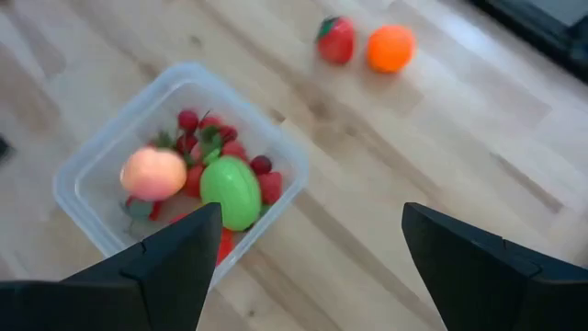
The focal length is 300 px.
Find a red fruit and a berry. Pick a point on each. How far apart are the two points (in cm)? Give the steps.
Red fruit: at (335, 38), depth ≈ 32.3 cm
Berry: at (186, 116), depth ≈ 31.0 cm
Gap across the image ≈ 17.9 cm
Depth gap = 32.3 - 31.0 = 1.3 cm
Straight-line distance = √(gap across the image² + depth gap²) = √(17.9² + 1.3²) = 17.9 cm
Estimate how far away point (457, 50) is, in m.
0.361
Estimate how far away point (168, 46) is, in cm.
36.6
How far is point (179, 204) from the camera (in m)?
0.310
